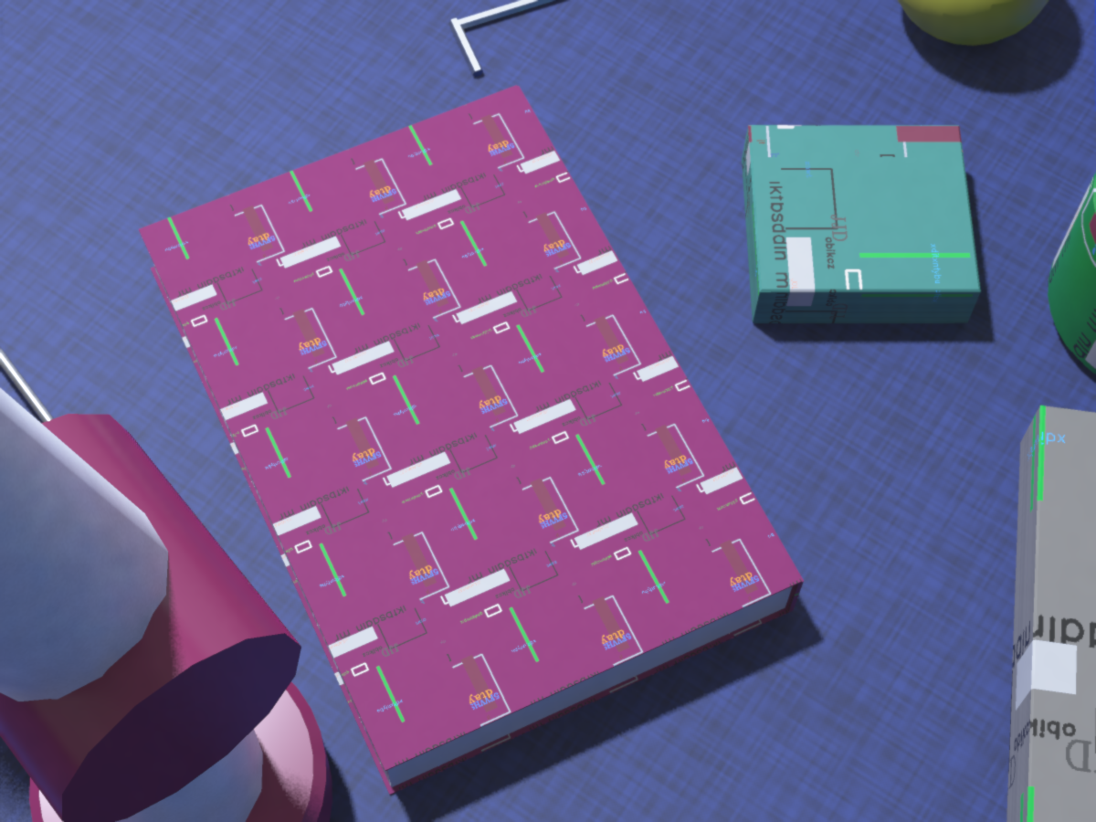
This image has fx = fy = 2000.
<question>What's the depth of pixel column 1090, row 569 in this frame?
A. 118.3 inches
B. 27.7 inches
C. 57.2 inches
D. 13.4 inches</question>
<answer>B</answer>
<question>Range to the book at column 465, row 434?
A. 14.8 inches
B. 28.6 inches</question>
<answer>B</answer>
<question>How far is the book at column 465, row 434 to the box at column 858, row 225?
A. 7.0 inches
B. 4.5 inches</question>
<answer>A</answer>
<question>So how far away from us is the box at column 858, row 225 in this picture?
A. 17.8 inches
B. 30.5 inches
C. 10.4 inches</question>
<answer>B</answer>
<question>How far into the scene is pixel column 798, row 690, counting from the camera?
A. 28.2 inches
B. 49.2 inches</question>
<answer>A</answer>
<question>Distance from pixel column 1090, row 569 to pixel column 798, row 690?
A. 4.4 inches
B. 2.1 inches</question>
<answer>A</answer>
<question>Camera-to-pixel column 465, row 382 range?
A. 29.0 inches
B. 15.4 inches</question>
<answer>A</answer>
